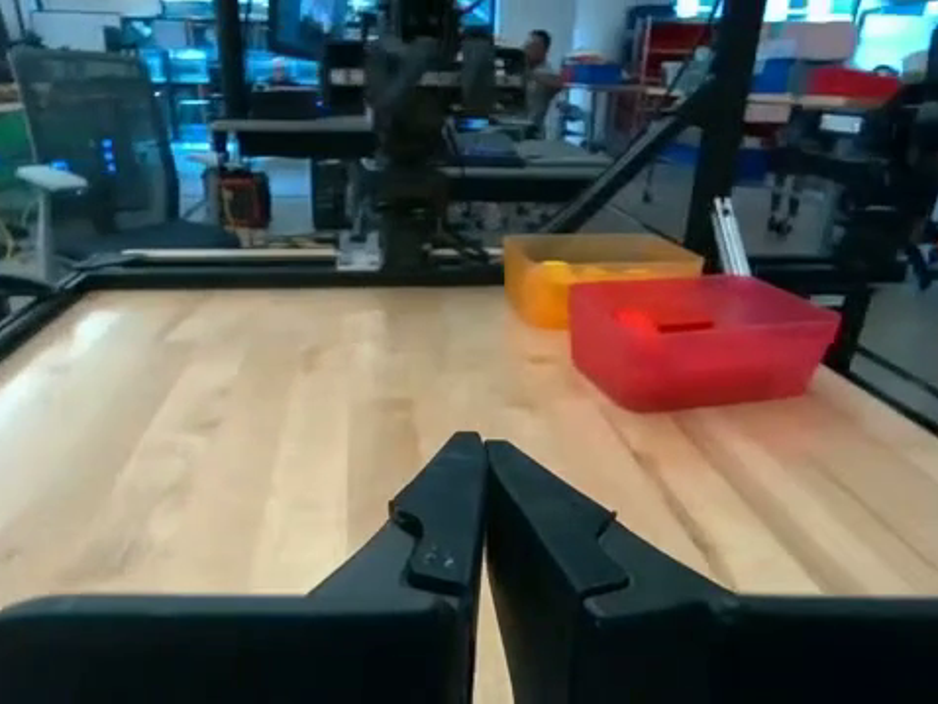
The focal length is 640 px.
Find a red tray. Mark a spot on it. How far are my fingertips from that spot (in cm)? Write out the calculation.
Where the fingertips would meet: pixel (489, 469), depth ≈ 11.0 cm
Red tray: pixel (697, 342), depth ≈ 45.7 cm
Forward = object depth - fingertip depth = 45.7 - 11.0 = 34.7 cm
Right of the fingertips ≈ 18.2 cm
Down from the fingertips ≈ -3.1 cm
Straight-line distance = sqrt(forward^2 + right^2 + down^2) = sqrt(34.7^2 + 18.2^2 + (-3.1)^2) = 39.3 cm
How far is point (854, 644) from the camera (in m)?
0.04
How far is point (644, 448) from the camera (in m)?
0.43
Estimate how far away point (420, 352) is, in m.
0.58
